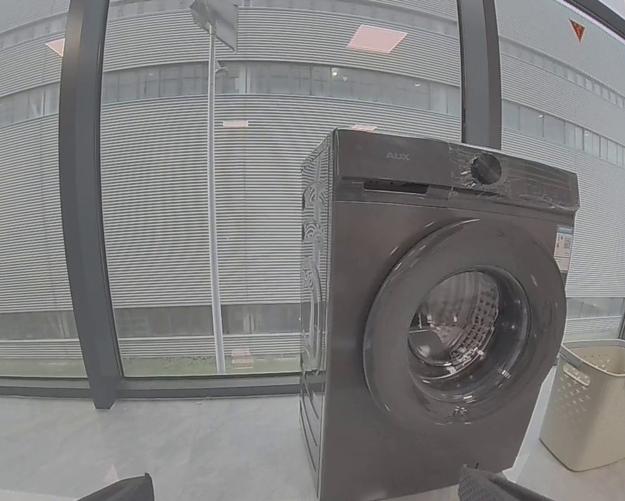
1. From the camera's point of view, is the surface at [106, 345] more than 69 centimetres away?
yes
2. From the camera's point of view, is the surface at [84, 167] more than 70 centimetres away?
yes
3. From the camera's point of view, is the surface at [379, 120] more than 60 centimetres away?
yes
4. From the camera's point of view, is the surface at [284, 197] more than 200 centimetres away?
no
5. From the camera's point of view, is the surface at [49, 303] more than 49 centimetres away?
yes
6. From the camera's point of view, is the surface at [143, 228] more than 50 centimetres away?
yes
